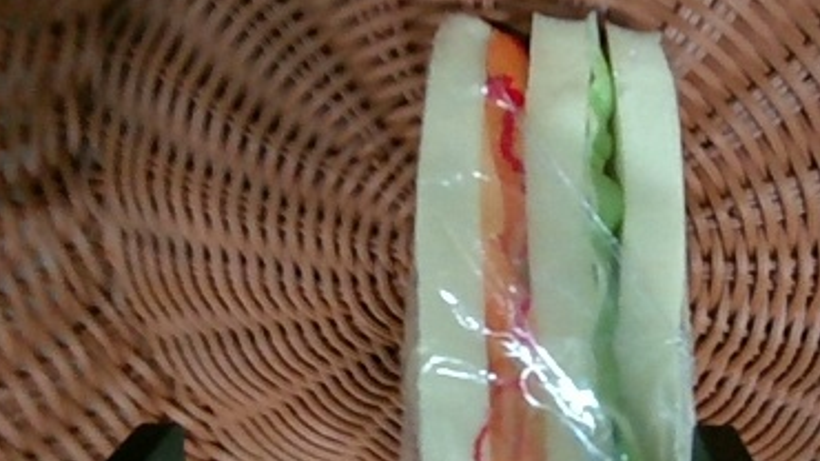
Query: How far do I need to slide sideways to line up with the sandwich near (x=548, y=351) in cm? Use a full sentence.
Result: Measured sideways from the fingers, the position of the sandwich near (x=548, y=351) is 1.9 cm right.
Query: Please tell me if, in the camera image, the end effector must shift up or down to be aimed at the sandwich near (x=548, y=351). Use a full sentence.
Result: To point straight at the sandwich near (x=548, y=351), the robot's hand shifts in its camera picture up.
